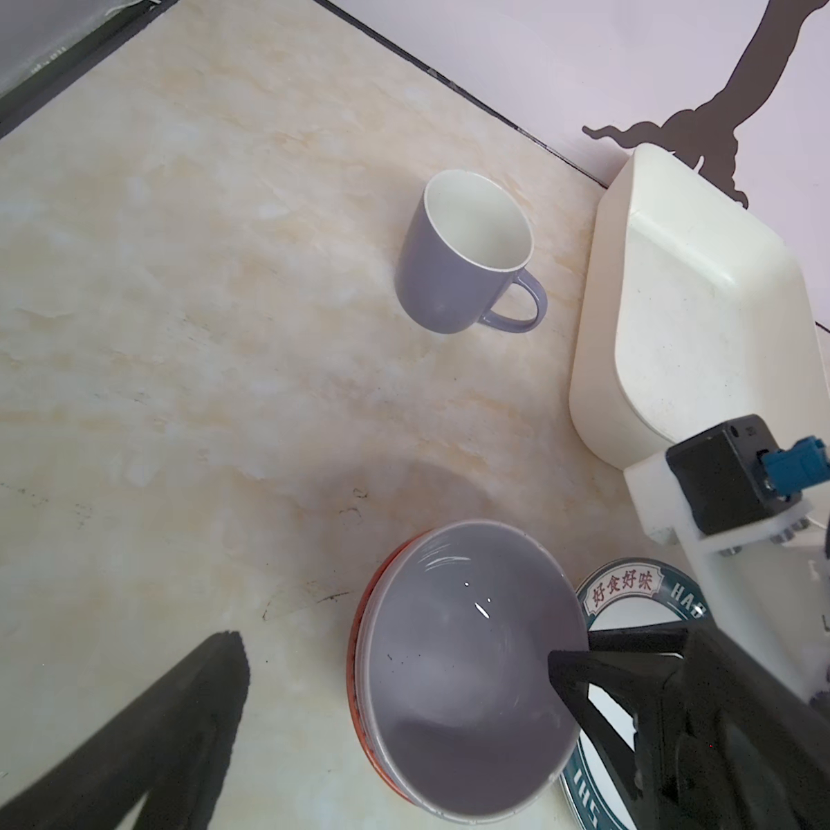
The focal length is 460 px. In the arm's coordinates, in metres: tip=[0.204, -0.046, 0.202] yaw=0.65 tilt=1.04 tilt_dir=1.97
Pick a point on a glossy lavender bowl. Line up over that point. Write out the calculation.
Glossy lavender bowl: at (469, 603)
Spot straight below the gripper: (314, 678)
Offset right in the image ≈ 0.080 m
Offset up in the image ≈ 0.036 m
Image right, in the arm's axes = (cos(yaw), sin(yaw)) = (cos(0.65), sin(0.65)) = (0.796, 0.605)
Image up, in the arm's axes = (-sin(yaw), cos(yaw)) = (-0.605, 0.796)
Move = offset right × image right + offset up × image up = 0.080 × (0.796, 0.605) + 0.036 × (-0.605, 0.796) = (0.042, 0.077) m
Goal = tip + move = (0.204, -0.046) + (0.042, 0.077) = (0.246, 0.031) m
Distance to move = √(0.042² + 0.077²) = 0.088 m
Lined up before moving (within 0.02 m)? 0.088 ≥ 0.02, so no
